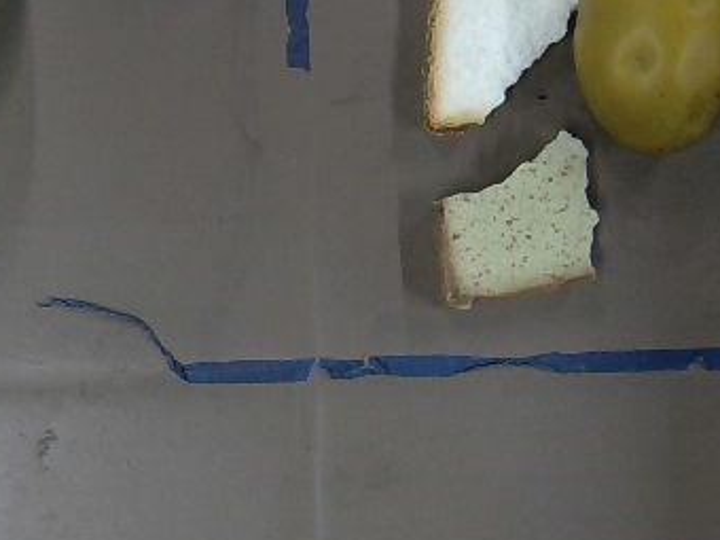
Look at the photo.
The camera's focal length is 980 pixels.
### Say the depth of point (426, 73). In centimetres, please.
approximately 44.3 cm

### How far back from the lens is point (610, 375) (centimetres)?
approximately 45.5 cm

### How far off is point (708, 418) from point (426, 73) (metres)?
approximately 0.202 m

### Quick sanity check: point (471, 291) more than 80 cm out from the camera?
no

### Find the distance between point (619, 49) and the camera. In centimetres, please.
approximately 41.2 cm

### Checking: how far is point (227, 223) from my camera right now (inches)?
approximately 17.3 in

